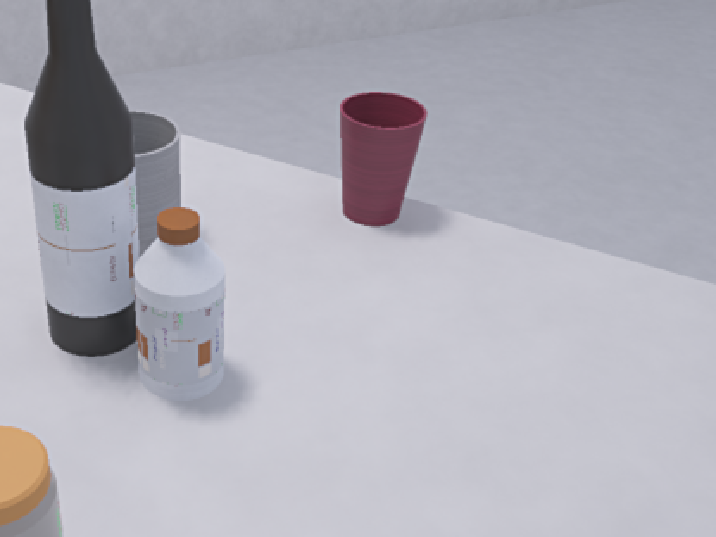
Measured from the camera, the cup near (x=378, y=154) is 85.7 centimetres away.
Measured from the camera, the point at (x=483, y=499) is 63.5 centimetres away.
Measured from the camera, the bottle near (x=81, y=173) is 62.0 centimetres away.
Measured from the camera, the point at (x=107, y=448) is 63.3 centimetres away.
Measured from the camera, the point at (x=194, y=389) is 67.8 centimetres away.
